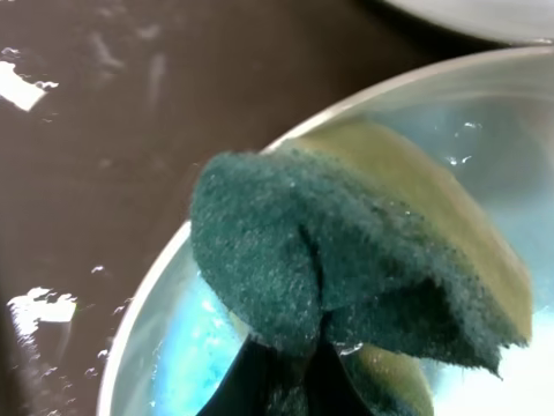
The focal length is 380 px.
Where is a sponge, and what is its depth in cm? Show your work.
Location: (352, 252)
Edges: (354, 342), (372, 124)
Apparent size = √((372 − 354)² + (342 − 124)²) = 219 px
Physical size ≈ 5.2 cm
Distance from the camera = focal length × physical size ÷ apparent size = 380 × 5.2 ÷ 219 = 9.0 cm
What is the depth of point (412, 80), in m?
0.083
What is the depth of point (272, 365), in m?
0.078
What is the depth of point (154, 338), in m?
0.101
